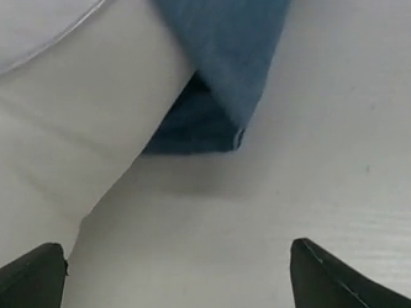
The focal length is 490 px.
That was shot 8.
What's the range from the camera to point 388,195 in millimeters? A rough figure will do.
304

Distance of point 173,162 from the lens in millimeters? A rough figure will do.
338

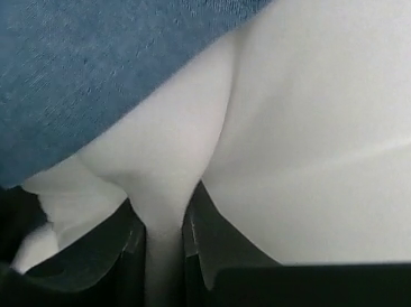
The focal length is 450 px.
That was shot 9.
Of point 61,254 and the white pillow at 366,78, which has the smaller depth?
point 61,254

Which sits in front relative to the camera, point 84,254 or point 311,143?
point 84,254

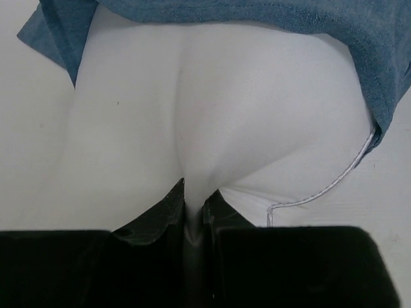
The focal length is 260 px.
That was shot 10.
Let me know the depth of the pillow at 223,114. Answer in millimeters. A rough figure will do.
127

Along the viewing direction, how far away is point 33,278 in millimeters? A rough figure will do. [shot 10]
30

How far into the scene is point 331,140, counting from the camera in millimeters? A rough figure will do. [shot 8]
323

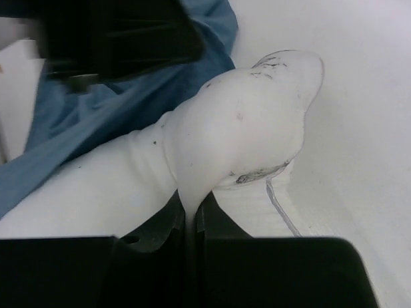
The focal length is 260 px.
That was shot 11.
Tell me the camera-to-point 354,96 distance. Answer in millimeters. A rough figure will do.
362

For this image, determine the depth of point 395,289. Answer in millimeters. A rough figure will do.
279

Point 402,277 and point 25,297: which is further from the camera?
point 402,277

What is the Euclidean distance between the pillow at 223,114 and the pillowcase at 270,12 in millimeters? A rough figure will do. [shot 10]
59

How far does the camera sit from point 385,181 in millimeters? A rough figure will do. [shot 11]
318

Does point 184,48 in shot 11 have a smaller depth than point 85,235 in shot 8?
Yep

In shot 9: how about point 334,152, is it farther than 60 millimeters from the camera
Yep

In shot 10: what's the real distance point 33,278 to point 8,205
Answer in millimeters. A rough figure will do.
442

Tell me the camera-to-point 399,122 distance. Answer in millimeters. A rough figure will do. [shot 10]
341

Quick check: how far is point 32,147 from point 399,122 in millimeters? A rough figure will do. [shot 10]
522

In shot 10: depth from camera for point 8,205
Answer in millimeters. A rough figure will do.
374

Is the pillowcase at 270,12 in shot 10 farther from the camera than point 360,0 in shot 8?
Nope

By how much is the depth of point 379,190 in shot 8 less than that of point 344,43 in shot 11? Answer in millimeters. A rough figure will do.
88

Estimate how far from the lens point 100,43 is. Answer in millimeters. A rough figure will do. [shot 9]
124

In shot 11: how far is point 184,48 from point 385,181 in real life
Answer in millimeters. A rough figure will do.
297

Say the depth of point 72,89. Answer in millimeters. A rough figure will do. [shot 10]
387

